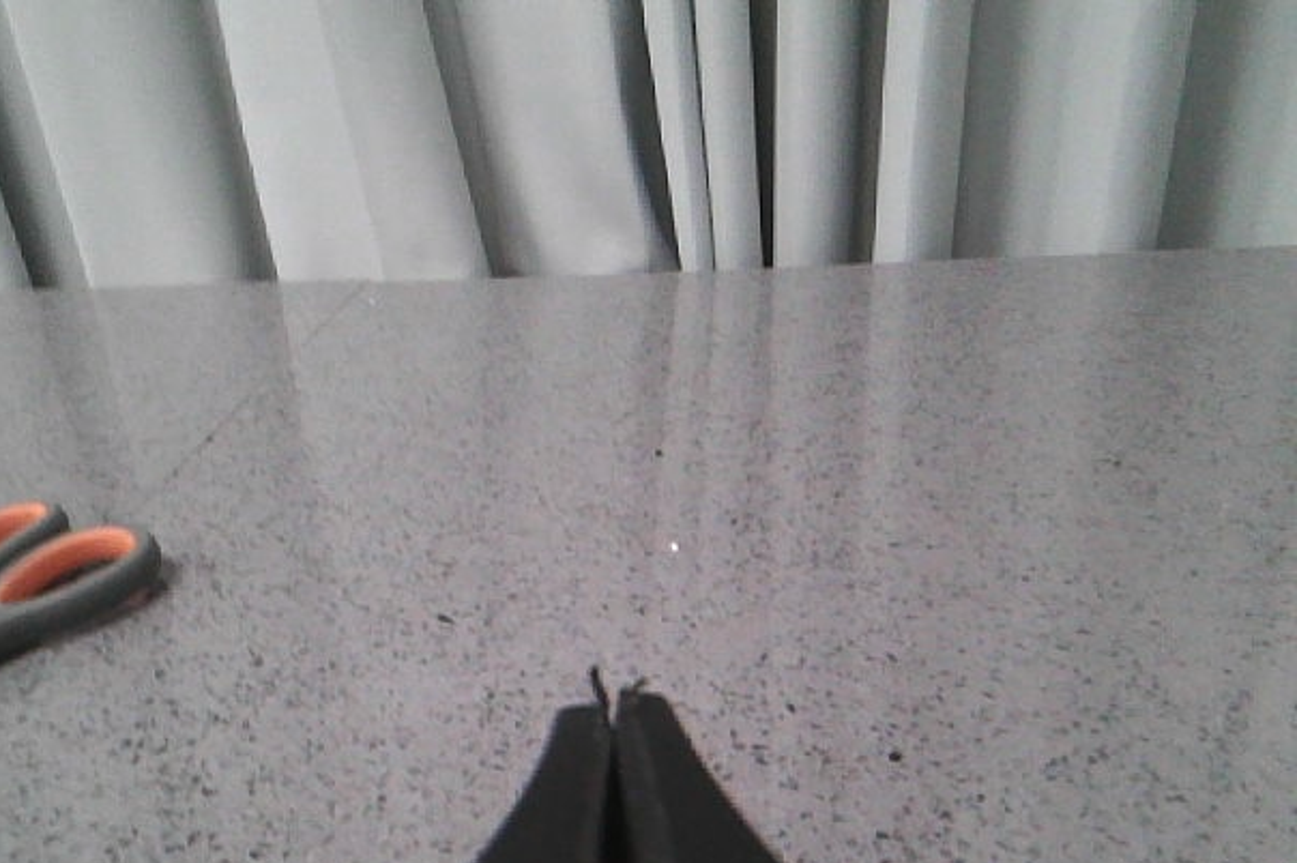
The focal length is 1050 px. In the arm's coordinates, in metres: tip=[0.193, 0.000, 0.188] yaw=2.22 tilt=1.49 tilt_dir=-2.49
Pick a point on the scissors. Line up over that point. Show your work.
Scissors: at (11, 580)
Spot straight below the gripper: below the image
Gap right in the image ≈ -0.178 m
Gap up in the image ≈ 0.175 m
Image right, in the arm's axes = (cos(yaw), sin(yaw)) = (cos(2.22), sin(2.22)) = (-0.605, 0.797)
Image up, in the arm's axes = (-sin(yaw), cos(yaw)) = (-0.797, -0.605)
Move = gap right × image right + gap up × image up = -0.178 × (-0.605, 0.797) + 0.175 × (-0.797, -0.605) = (-0.032, -0.248) m
Goal = tip + move = (0.193, 0.000) + (-0.032, -0.248) = (0.161, -0.248) m
Distance to move = √((-0.032)² + (-0.248)²) = 0.250 m
Lined up before the move (within 0.02 m)? 0.250 ≥ 0.02, so no
